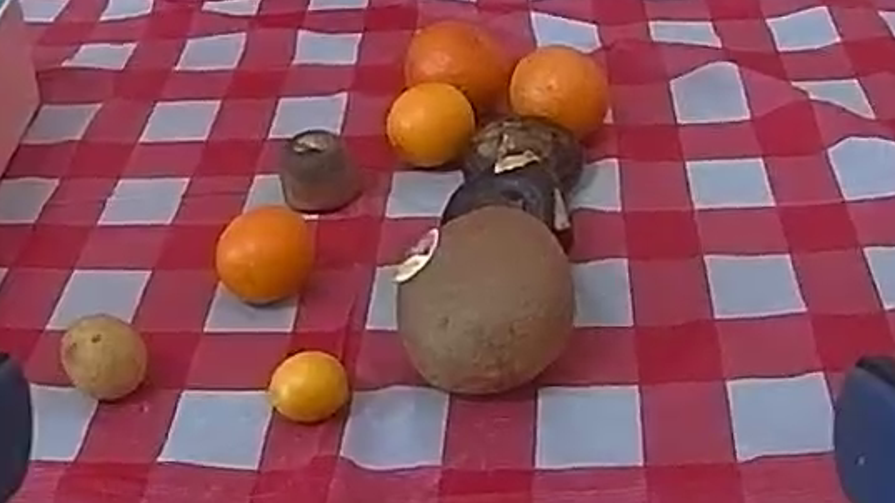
the large brown kiwi-like fruit at pixel 482,297 width estimate: 5.3 centimeters
3D distance between the large brown kiwi-like fruit at pixel 482,297 and the small orange fruit at pixel 269,245: 8.4 centimeters
measured depth of the large brown kiwi-like fruit at pixel 482,297: 34.6 centimeters
depth to the small orange fruit at pixel 269,245: 39.7 centimeters
